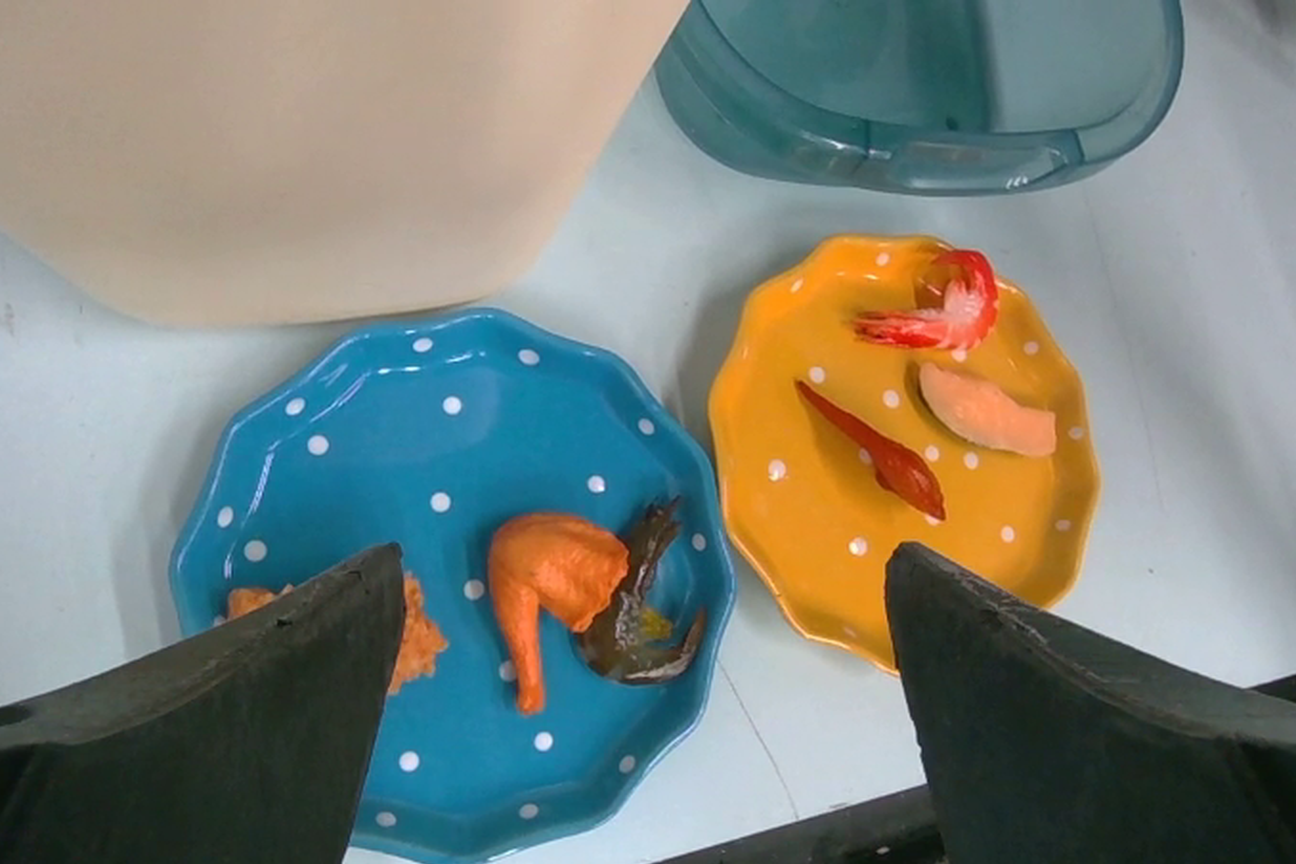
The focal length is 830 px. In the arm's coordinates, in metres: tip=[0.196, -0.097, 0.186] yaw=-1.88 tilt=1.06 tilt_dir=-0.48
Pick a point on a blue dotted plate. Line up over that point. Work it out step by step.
Blue dotted plate: at (410, 440)
Spot straight below the gripper: (529, 581)
Offset right in the picture ≈ -0.044 m
Offset up in the picture ≈ 0.054 m
Picture right, in the arm's axes = (cos(yaw), sin(yaw)) = (cos(-1.88), sin(-1.88)) = (-0.304, -0.953)
Picture up, in the arm's axes = (-sin(yaw), cos(yaw)) = (0.953, -0.304)
Move = offset right × picture right + offset up × picture up = -0.044 × (-0.304, -0.953) + 0.054 × (0.953, -0.304) = (0.065, 0.026) m
Target = tip + move = (0.196, -0.097) + (0.065, 0.026) = (0.261, -0.071) m
Length of the move = √(0.065² + 0.026²) = 0.070 m
Already lined up (within 0.02 m)? 0.070 ≥ 0.02, so no
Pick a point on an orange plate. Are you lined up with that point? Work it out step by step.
Orange plate: at (792, 507)
Spot straight below the gripper: (529, 581)
Offset right in the picture ≈ 0.116 m
Offset up in the picture ≈ 0.032 m
Picture right, in the arm's axes = (cos(yaw), sin(yaw)) = (cos(-1.88), sin(-1.88)) = (-0.304, -0.953)
Picture up, in the arm's axes = (-sin(yaw), cos(yaw)) = (0.953, -0.304)
Move = offset right × picture right + offset up × picture up = 0.116 × (-0.304, -0.953) + 0.032 × (0.953, -0.304) = (-0.005, -0.120) m
Target = tip + move = (0.196, -0.097) + (-0.005, -0.120) = (0.191, -0.217) m
Length of the move = √((-0.005)² + (-0.120)²) = 0.120 m
Lined up (within 0.02 m)? 0.120 ≥ 0.02, so no
